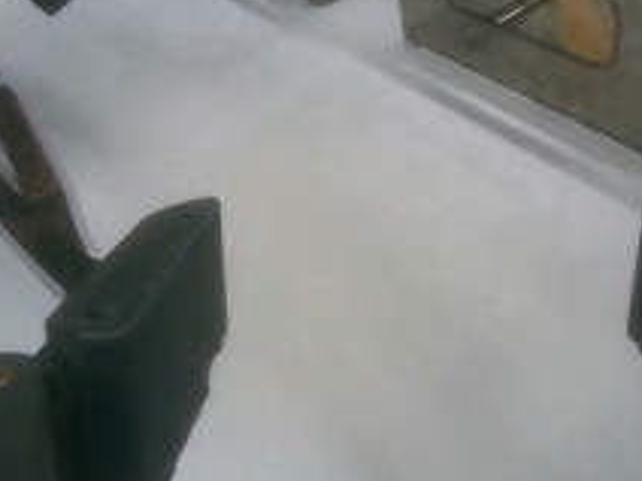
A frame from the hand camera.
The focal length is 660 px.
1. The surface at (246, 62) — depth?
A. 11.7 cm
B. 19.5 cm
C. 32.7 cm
C
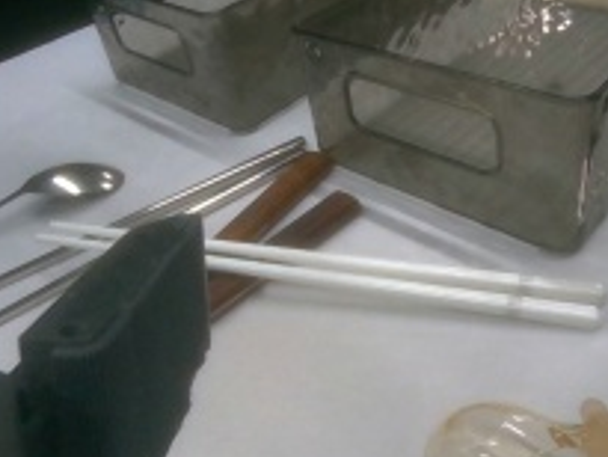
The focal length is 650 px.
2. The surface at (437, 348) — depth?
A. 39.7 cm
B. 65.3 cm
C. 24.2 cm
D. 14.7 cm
C
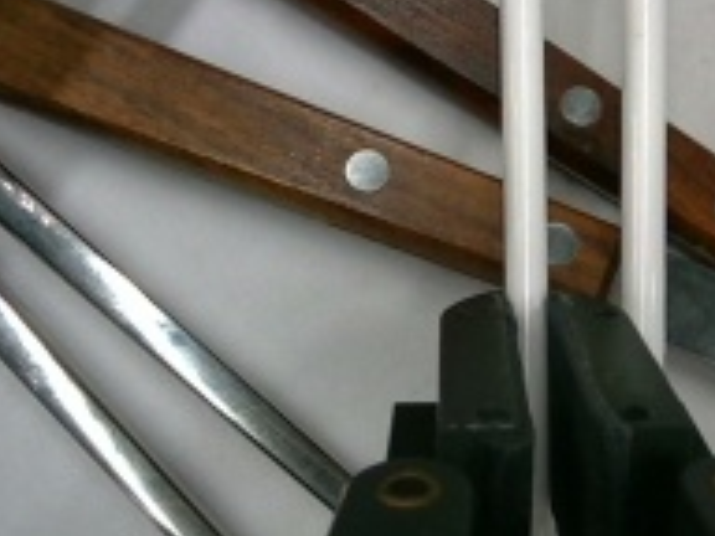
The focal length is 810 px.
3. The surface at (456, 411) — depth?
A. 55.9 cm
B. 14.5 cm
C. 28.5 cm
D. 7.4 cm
D
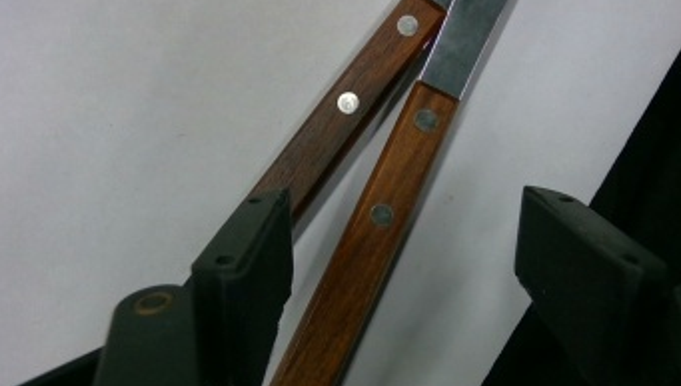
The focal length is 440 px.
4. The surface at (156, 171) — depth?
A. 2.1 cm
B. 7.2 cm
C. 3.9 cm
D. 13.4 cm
D
